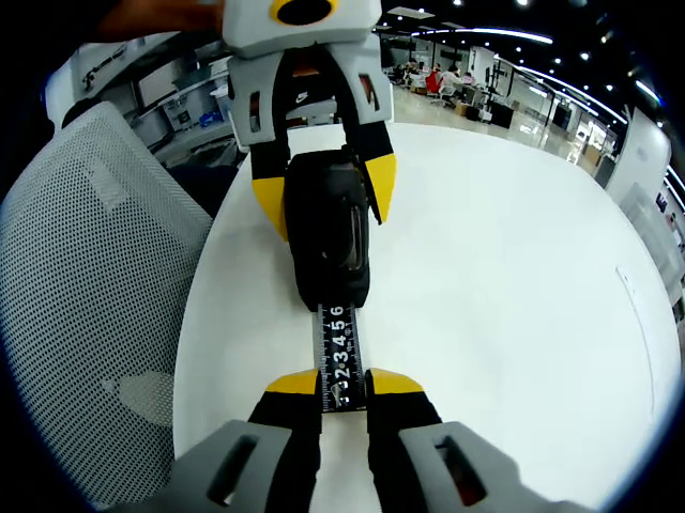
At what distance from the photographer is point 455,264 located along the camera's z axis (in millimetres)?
174

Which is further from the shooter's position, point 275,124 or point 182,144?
point 182,144

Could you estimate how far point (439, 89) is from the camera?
3.542m

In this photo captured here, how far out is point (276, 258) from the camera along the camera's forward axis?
0.599 feet

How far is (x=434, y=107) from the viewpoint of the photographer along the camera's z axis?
11.520 ft

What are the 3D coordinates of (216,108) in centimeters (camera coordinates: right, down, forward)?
(-65.8, -79.8, 81.0)

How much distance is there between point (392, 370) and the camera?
0.410 ft

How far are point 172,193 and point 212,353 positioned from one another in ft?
0.563

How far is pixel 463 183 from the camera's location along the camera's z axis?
25.7 cm

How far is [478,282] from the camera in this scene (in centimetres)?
16.2

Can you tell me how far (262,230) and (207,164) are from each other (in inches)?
47.58

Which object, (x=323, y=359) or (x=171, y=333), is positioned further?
(x=171, y=333)

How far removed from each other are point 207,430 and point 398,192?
277mm

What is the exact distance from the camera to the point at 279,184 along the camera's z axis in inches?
5.04

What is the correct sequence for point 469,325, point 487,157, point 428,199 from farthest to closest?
point 487,157 > point 428,199 > point 469,325

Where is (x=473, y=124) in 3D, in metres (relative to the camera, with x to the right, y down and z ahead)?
(2.314, -2.538, 3.039)

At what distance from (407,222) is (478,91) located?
16.912 feet

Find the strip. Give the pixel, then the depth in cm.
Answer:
[337,346], 12.7 cm
